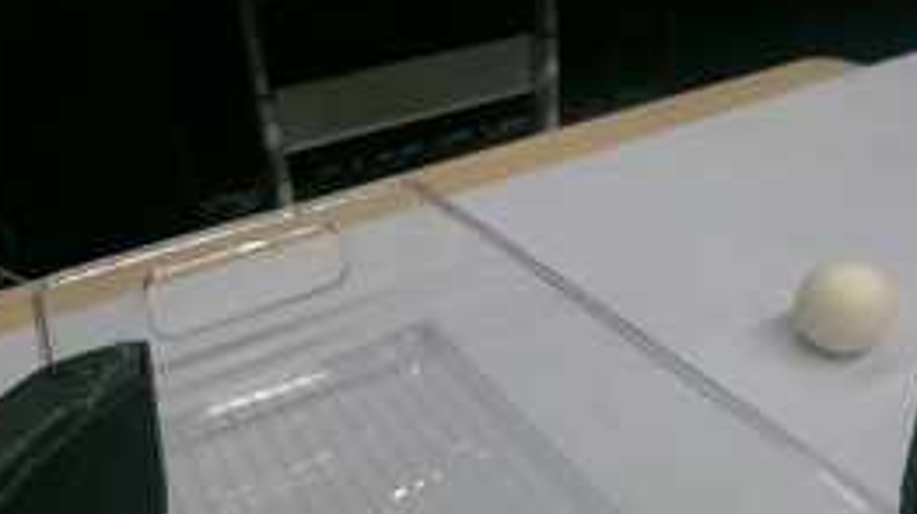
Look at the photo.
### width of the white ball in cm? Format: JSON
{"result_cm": 3.8}

